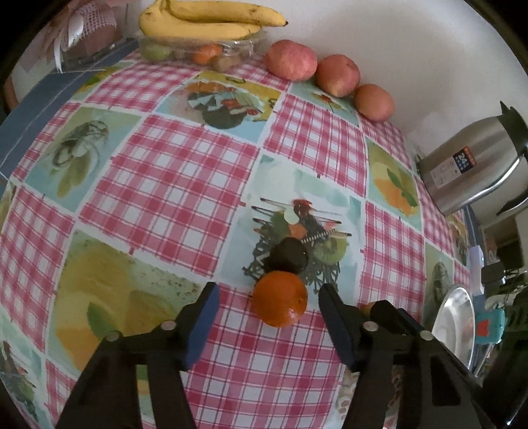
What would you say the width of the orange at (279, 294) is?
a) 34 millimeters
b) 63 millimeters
a
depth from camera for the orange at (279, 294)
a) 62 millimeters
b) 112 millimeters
b
